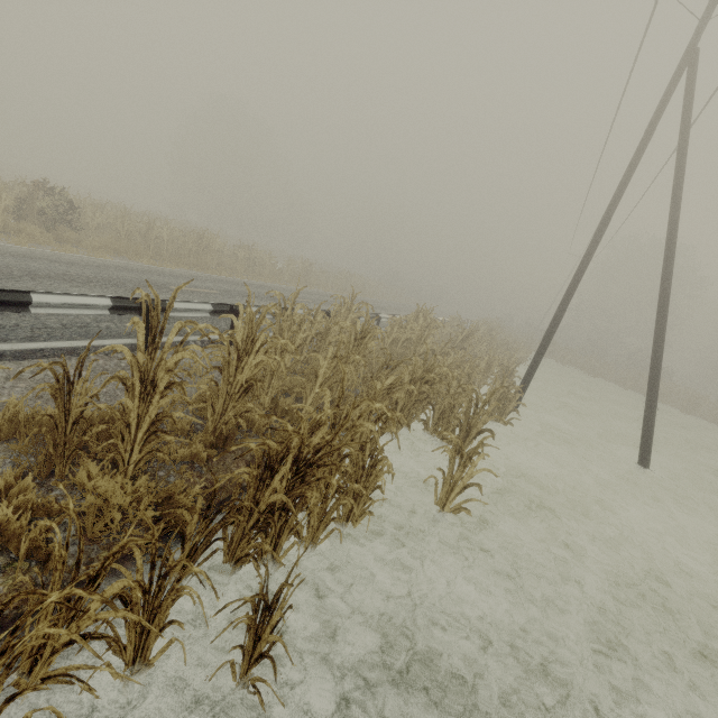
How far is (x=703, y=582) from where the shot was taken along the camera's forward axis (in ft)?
20.5

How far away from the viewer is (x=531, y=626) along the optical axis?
4.13 metres

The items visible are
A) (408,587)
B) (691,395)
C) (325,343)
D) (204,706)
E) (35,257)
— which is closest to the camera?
(204,706)

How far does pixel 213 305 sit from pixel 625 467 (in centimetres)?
1290

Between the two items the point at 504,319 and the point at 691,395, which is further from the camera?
the point at 504,319

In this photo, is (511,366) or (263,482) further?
(511,366)

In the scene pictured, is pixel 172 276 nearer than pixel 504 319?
Yes

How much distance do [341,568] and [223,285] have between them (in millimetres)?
12287

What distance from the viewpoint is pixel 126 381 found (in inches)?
130

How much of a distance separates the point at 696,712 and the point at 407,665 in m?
3.30

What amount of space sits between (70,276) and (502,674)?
426 inches

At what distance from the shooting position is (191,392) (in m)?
5.62

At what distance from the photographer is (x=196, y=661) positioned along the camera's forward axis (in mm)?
2730

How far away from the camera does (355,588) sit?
150 inches

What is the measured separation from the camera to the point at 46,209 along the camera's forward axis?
13.8m

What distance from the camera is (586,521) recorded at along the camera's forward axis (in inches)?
275

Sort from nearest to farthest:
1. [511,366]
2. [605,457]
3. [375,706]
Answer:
[375,706] < [605,457] < [511,366]

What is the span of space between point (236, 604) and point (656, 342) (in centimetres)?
1196
